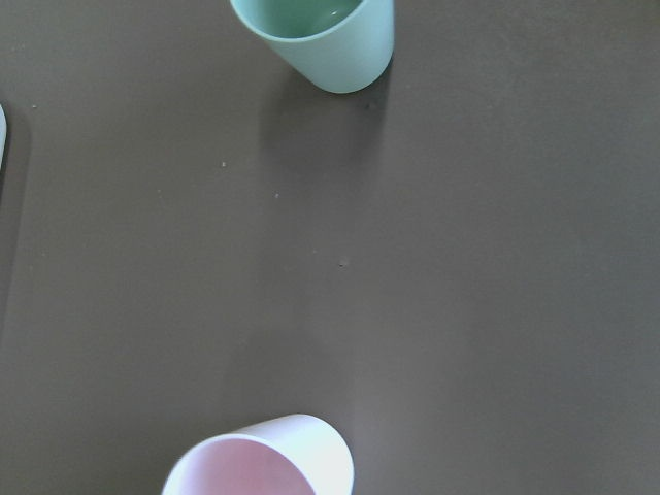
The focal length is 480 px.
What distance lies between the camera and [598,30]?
0.254m

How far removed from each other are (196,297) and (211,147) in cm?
9.7

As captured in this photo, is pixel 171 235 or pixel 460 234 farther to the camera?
pixel 171 235

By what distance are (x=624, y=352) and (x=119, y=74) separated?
13.99 inches

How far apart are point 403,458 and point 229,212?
0.176 meters

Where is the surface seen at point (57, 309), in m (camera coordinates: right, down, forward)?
(-0.189, 0.044, 0.329)

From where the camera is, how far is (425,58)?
27.7cm

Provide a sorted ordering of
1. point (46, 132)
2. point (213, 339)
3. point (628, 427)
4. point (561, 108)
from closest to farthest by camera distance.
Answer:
point (628, 427), point (561, 108), point (213, 339), point (46, 132)

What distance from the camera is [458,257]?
261mm

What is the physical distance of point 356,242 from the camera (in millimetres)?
277

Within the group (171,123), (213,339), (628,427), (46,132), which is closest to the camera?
(628,427)

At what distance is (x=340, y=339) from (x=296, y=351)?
28 mm

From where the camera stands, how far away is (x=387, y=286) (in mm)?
270

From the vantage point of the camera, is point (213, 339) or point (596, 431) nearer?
point (596, 431)

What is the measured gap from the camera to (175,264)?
30.8cm

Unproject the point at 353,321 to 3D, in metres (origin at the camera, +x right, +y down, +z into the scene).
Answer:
(0.013, 0.043, 0.273)

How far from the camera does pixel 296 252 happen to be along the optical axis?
0.287 m

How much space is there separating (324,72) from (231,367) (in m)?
0.179

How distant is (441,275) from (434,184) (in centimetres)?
5.2

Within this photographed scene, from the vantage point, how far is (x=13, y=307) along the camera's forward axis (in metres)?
0.339

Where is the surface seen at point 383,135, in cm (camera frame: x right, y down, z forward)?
(3.0, -6.5, 27.9)

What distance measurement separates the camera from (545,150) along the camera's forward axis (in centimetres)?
25.5

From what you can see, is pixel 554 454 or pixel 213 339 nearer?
pixel 554 454
